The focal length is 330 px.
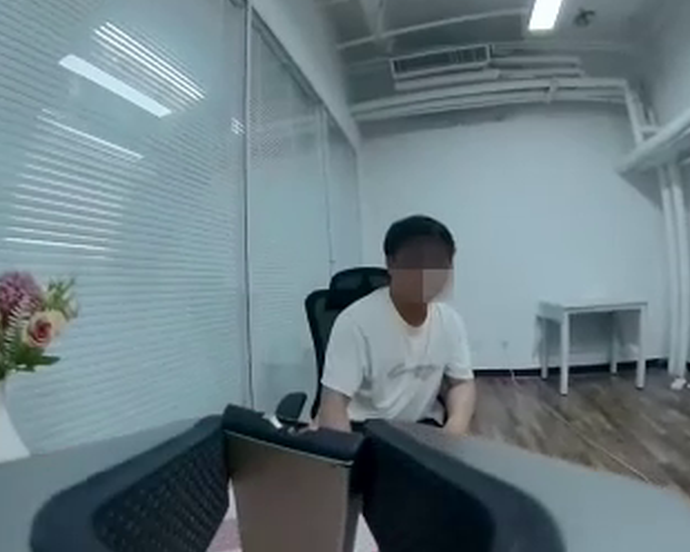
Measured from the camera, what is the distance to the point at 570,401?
2369 mm

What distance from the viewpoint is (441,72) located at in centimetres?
272.9

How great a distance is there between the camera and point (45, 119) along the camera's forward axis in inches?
18.93

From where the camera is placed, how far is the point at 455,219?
319.3cm

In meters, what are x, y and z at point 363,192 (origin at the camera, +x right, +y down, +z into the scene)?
(0.204, -0.854, 3.390)

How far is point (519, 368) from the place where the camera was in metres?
3.055

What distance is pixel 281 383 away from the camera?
4.930 feet

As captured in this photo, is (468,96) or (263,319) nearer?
(263,319)

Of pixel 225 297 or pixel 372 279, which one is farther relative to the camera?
pixel 372 279

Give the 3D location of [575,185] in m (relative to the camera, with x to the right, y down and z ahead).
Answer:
(2.236, -0.826, 2.891)

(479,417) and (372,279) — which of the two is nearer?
(372,279)

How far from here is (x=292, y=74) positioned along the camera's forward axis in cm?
178.0

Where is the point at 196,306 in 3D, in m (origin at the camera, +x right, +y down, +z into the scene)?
(-0.457, 0.099, 0.978)

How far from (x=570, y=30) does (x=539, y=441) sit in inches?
130.77

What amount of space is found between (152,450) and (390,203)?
338.8 cm

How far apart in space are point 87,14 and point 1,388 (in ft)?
2.765

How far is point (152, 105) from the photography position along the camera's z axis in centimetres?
77.5

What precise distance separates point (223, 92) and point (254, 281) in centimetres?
75.7

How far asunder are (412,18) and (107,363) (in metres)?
3.356

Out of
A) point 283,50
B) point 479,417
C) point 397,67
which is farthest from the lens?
point 397,67

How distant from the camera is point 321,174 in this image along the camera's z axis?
7.181 feet

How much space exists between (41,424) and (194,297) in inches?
22.09

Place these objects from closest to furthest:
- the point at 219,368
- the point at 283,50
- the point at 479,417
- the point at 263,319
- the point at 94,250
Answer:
the point at 94,250 → the point at 219,368 → the point at 263,319 → the point at 283,50 → the point at 479,417
